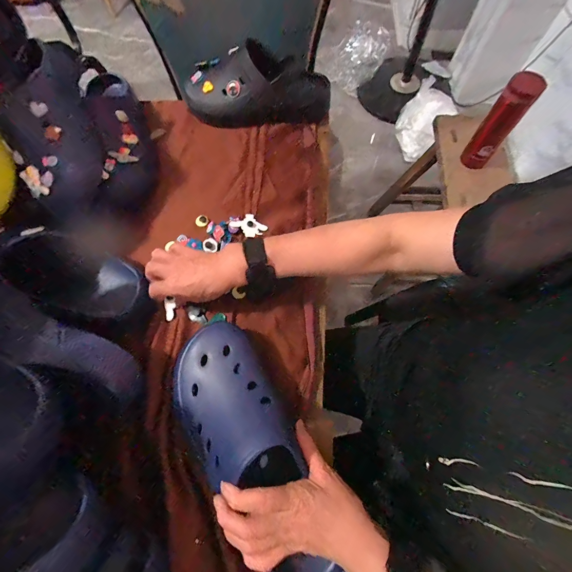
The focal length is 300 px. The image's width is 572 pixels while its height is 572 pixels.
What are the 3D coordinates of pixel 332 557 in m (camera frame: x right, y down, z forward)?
(0.044, 0.258, 0.282)

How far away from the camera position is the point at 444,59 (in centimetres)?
111.3

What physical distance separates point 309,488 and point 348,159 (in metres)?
1.108

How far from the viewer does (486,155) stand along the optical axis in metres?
0.658

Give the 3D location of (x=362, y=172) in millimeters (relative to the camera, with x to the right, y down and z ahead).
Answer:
(299, -443, 1159)

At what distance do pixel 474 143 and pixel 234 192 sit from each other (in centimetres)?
54.4

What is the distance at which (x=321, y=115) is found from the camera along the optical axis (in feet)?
1.838

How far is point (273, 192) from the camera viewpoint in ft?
1.654

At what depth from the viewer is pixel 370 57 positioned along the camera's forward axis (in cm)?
121.0

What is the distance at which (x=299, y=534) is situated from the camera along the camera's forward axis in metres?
0.283

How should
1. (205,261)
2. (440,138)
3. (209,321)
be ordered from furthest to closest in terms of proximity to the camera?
(440,138) → (209,321) → (205,261)

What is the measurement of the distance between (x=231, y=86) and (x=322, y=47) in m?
0.875

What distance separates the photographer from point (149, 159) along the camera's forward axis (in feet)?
1.695

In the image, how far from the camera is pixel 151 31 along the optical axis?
1.804ft

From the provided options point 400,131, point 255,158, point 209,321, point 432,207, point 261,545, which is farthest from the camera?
point 400,131

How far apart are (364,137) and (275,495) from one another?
1.448 meters

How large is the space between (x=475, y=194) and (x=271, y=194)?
0.475 m

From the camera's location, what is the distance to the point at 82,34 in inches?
56.44

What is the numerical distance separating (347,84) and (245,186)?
3.182 feet

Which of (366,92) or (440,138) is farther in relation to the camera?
(366,92)

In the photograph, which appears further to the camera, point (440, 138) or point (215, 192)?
point (440, 138)

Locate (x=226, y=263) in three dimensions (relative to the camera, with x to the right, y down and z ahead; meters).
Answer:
(-0.074, -0.028, 0.364)

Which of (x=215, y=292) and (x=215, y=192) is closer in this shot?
(x=215, y=292)
